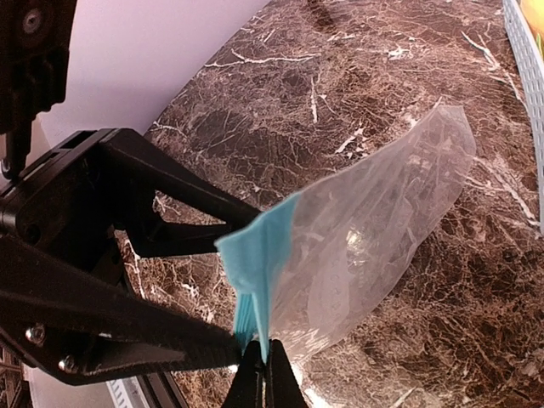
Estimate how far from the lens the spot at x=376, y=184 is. 24.6 cm.
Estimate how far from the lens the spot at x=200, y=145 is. 42.6 cm.
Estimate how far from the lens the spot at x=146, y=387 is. 28.3 cm.
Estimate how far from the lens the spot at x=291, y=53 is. 41.0 cm.
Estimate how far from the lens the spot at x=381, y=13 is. 34.8 cm.
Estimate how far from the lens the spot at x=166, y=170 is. 10.9 cm.
